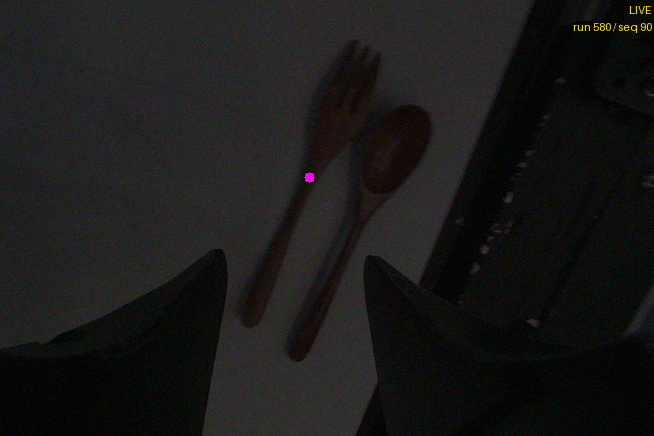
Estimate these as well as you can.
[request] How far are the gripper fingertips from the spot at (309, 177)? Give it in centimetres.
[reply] 7.4 cm
